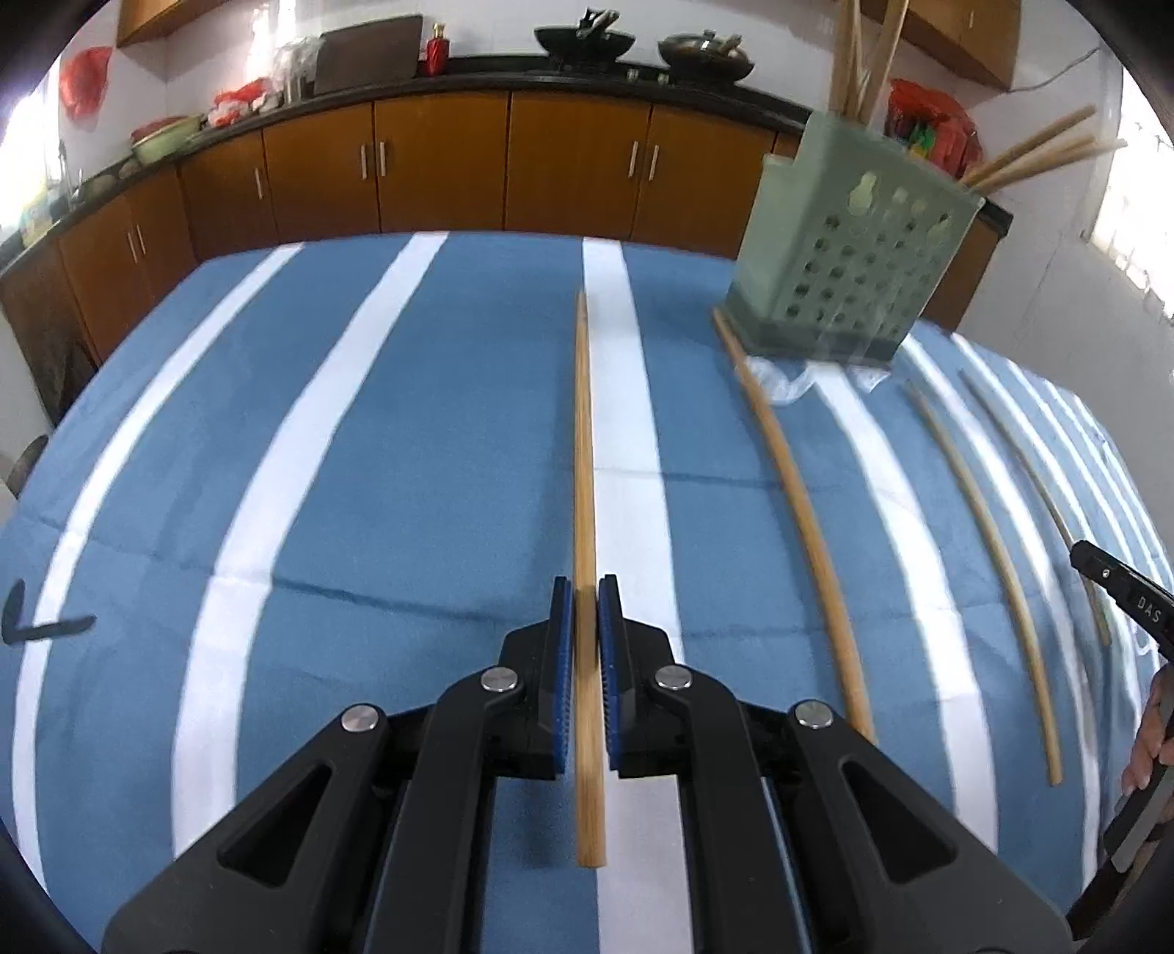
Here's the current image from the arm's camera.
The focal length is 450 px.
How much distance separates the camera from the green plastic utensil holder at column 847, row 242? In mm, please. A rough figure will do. The green plastic utensil holder at column 847, row 242 sits about 184 mm away.
